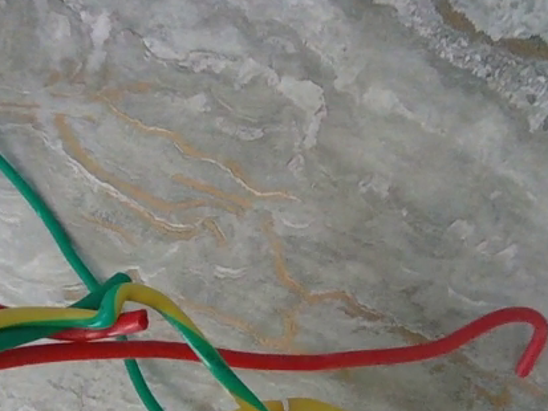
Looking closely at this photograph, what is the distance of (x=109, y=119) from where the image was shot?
143 mm

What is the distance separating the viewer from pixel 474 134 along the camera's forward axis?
121 millimetres

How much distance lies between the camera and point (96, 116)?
144 mm

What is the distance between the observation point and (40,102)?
14.9cm

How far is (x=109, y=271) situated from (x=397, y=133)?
0.274 ft

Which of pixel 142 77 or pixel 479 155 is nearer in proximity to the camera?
pixel 479 155

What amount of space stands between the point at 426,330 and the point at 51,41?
128 mm

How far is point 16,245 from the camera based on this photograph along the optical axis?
148 millimetres

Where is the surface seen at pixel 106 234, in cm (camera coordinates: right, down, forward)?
(-4.5, 0.8, 14.1)

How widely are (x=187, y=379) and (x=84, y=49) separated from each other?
9.5cm

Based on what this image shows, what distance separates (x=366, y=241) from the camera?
125mm

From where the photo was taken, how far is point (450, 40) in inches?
4.87

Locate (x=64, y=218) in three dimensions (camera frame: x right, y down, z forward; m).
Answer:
(-0.058, 0.004, 0.145)

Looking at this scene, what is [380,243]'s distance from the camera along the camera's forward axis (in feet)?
0.408

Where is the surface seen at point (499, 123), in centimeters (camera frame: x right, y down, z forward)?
(5.2, -1.9, 12.0)

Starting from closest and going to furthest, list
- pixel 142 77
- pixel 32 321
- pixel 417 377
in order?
pixel 32 321 < pixel 417 377 < pixel 142 77

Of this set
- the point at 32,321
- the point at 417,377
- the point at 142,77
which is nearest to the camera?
the point at 32,321

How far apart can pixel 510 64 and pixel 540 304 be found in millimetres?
56

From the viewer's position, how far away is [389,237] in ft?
0.407

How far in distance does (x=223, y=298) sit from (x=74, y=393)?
51 mm

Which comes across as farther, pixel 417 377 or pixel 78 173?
pixel 78 173

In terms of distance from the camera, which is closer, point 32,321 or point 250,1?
point 32,321

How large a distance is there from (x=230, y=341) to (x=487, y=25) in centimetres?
9.9
